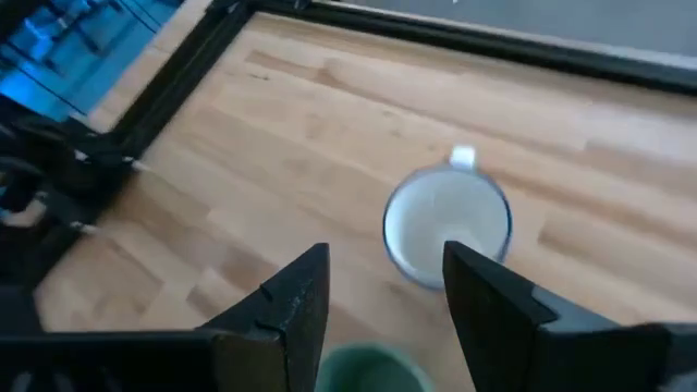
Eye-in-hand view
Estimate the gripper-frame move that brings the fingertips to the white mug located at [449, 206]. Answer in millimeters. 55 mm right; 38 mm down; 134 mm forward
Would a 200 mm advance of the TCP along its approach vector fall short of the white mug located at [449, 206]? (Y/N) N
